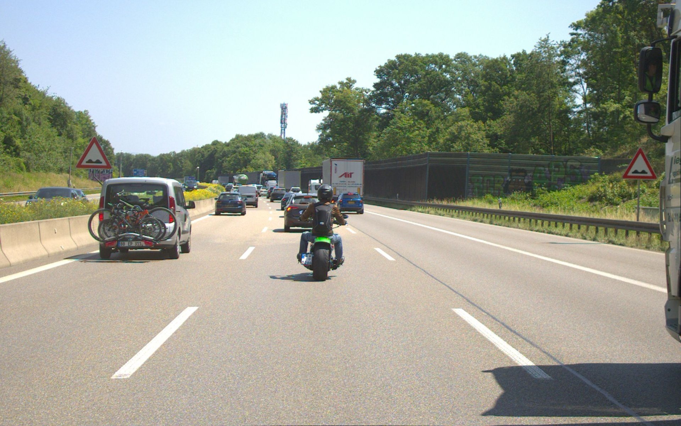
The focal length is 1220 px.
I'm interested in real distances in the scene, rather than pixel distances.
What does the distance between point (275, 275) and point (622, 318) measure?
8.49 m

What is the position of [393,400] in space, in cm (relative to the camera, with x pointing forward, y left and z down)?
(904, -41, 142)

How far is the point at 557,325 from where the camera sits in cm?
1434

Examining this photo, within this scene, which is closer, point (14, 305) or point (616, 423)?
point (616, 423)

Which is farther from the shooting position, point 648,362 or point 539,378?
point 648,362

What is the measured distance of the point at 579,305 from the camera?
56.0 ft

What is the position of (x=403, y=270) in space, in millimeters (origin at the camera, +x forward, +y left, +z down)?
(24355, -1315, 1233)

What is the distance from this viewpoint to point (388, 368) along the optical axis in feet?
34.9

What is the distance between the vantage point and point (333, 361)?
11.0 m

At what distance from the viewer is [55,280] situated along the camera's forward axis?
2055 cm

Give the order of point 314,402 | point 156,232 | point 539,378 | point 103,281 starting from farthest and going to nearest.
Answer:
point 156,232 → point 103,281 → point 539,378 → point 314,402

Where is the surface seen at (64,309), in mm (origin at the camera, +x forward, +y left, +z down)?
(15652, 3528, 1286)

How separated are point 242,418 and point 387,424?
39.2 inches

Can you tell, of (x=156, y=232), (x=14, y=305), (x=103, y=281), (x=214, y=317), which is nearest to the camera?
(x=214, y=317)

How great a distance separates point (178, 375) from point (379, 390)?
1.75 meters

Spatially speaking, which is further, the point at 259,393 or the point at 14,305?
the point at 14,305

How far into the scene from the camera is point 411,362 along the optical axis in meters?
11.0

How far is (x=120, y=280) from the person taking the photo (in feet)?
67.4

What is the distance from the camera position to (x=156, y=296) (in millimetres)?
17700

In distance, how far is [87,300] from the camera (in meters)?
16.9

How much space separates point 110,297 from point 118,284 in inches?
92.8

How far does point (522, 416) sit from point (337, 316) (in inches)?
266

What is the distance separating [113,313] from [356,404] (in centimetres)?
697
